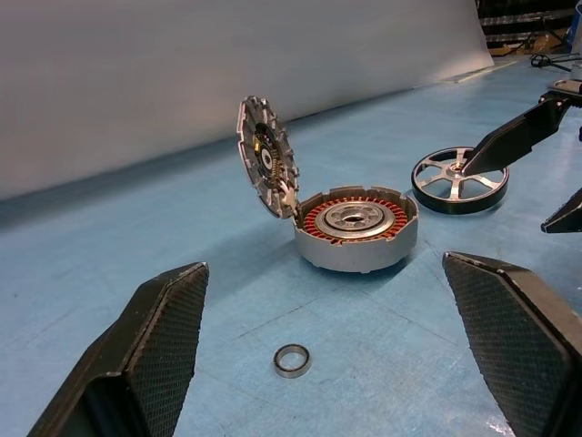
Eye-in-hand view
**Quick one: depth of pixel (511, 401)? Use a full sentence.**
The camera sees pixel (511, 401) at a depth of 76 millimetres.

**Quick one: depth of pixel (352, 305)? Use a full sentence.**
The camera sees pixel (352, 305) at a depth of 234 millimetres.

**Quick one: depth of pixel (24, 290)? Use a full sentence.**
The camera sees pixel (24, 290) at a depth of 280 millimetres.

